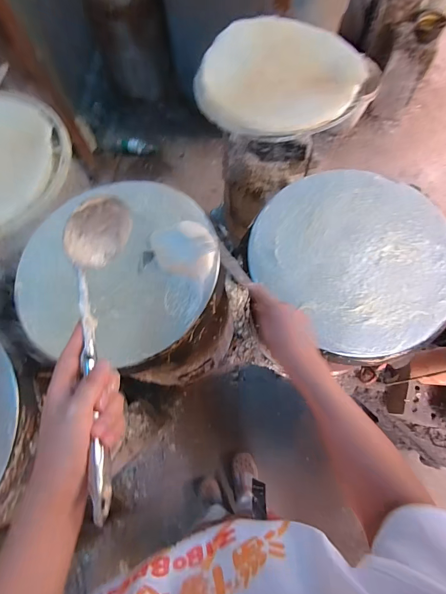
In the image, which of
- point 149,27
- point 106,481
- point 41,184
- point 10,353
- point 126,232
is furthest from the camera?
point 149,27

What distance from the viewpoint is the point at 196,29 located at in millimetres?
1493

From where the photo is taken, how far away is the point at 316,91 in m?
0.716

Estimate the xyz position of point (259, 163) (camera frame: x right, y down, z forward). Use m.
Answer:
(0.106, -0.383, 0.907)

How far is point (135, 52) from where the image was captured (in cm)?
161.6

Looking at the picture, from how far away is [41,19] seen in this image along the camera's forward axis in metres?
1.538

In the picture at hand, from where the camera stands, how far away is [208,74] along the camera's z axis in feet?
2.358

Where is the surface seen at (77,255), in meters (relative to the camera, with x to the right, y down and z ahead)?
(-0.175, -0.050, 0.381)

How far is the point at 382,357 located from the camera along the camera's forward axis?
1.734 ft

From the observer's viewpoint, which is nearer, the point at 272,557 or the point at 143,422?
the point at 272,557

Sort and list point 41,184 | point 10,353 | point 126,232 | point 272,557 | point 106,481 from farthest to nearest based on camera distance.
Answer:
point 41,184 → point 10,353 → point 126,232 → point 106,481 → point 272,557

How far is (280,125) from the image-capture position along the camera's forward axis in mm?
677

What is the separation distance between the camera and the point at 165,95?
1872 mm

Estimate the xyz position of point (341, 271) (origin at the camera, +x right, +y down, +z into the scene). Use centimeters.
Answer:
(21.2, -4.5, 56.5)

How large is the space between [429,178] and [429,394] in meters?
1.272

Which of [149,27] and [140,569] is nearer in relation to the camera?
[140,569]

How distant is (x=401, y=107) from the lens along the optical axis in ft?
5.703

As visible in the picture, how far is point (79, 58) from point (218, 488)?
2.284 m

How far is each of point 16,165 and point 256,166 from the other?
58.9cm

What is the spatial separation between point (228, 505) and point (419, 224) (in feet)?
3.629

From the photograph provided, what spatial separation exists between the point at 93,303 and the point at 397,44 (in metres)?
1.949

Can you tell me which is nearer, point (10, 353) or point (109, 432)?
point (109, 432)

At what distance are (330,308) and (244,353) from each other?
0.493m
